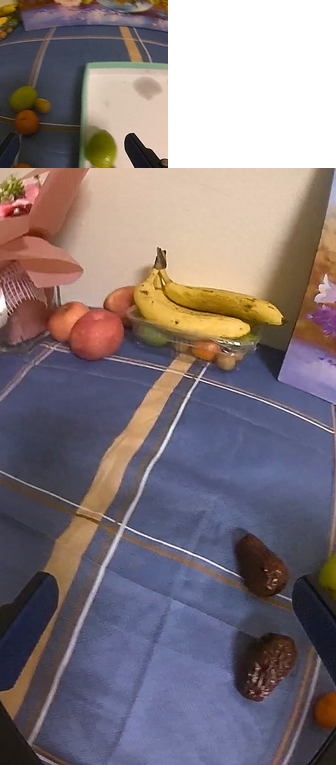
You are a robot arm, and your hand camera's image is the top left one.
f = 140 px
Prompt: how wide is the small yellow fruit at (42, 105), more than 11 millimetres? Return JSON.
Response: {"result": true}

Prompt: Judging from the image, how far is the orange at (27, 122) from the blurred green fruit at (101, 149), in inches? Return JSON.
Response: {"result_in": 4.3}

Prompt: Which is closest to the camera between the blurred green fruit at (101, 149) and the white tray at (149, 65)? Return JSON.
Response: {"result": "blurred green fruit"}

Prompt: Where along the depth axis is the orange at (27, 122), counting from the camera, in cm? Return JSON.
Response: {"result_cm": 18.7}

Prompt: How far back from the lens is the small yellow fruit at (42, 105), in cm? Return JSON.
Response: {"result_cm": 21.2}

